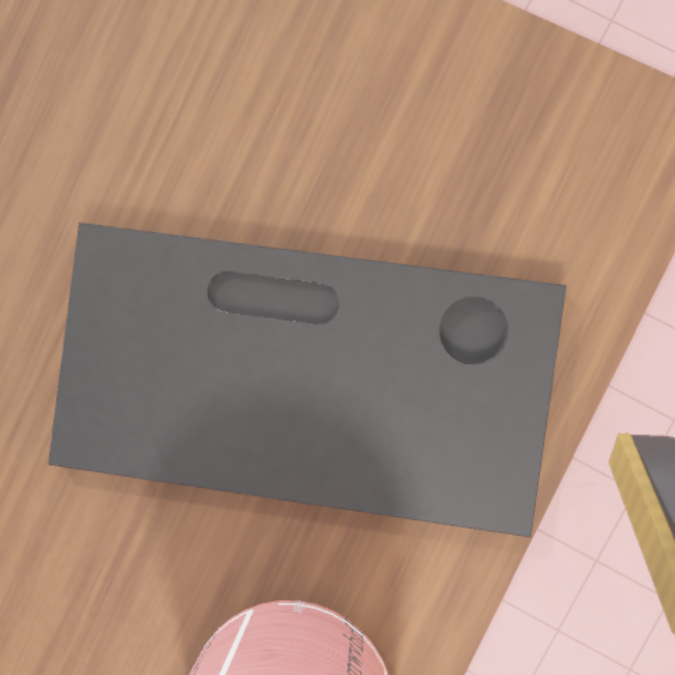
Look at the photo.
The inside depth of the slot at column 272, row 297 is 0.004 m.
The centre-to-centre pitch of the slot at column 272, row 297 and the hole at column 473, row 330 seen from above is 0.063 m.
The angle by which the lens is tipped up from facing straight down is 3°.
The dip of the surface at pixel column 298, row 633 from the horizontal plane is 90°.
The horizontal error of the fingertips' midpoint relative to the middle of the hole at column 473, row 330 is 0.047 m.
